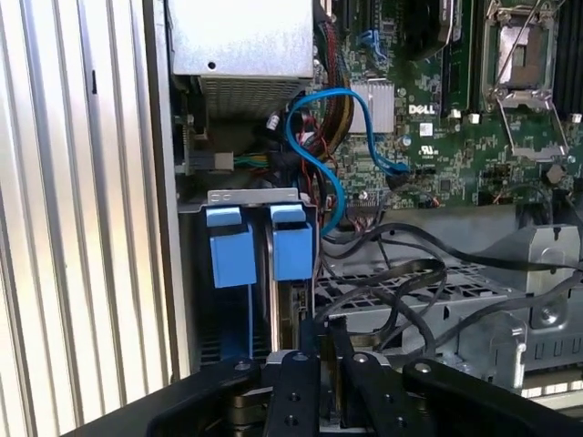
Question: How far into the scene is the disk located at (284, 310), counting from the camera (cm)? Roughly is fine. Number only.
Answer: 19

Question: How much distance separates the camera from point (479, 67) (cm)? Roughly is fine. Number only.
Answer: 33

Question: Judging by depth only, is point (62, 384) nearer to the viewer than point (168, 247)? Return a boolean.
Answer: False

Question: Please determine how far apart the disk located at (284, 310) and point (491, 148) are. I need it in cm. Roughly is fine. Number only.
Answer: 29

